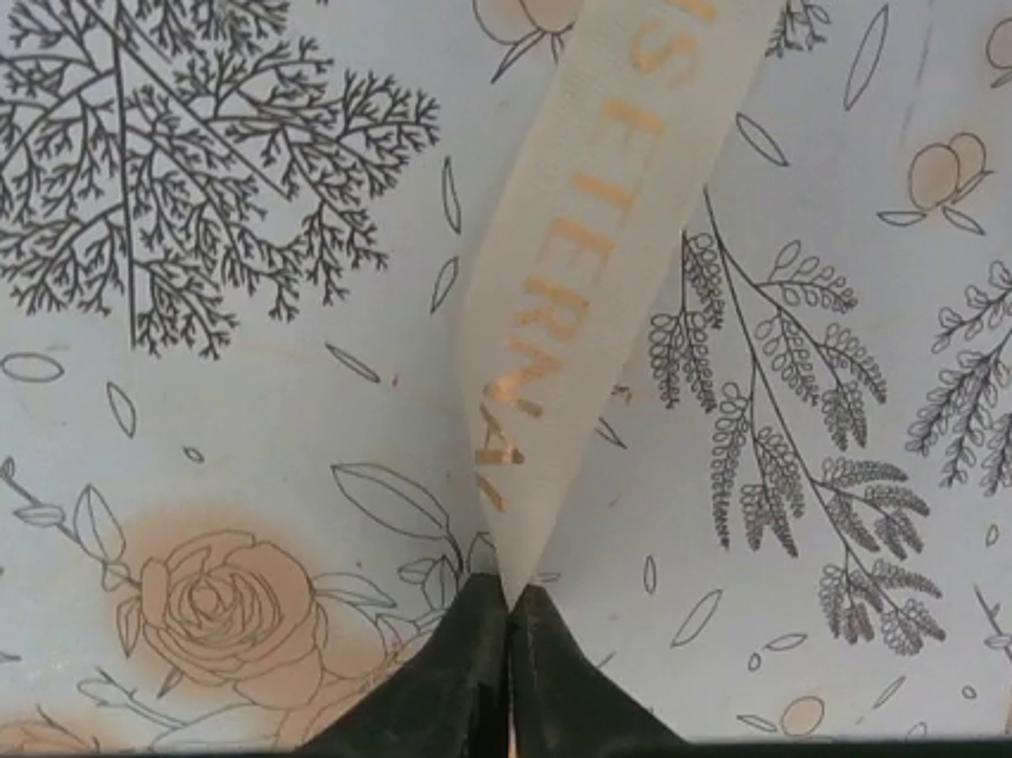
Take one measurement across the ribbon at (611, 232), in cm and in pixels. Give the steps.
Real size ≈ 2.7 cm
Opposite edges: (504, 186), (670, 258)
Size in pixels = √((670 − 504)² + (258 − 186)²) = 181 px
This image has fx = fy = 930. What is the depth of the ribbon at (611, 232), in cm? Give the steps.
Depth = focal length × real size / size in pixels = 930 × 2.7 / 181 = 13.9 cm
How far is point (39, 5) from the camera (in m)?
0.107
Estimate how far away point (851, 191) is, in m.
0.139
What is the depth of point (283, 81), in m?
0.116
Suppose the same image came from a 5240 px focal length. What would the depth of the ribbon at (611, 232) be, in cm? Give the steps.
Depth = focal length × real size / size in pixels = 5240 × 2.7 / 181 = 78.2 cm
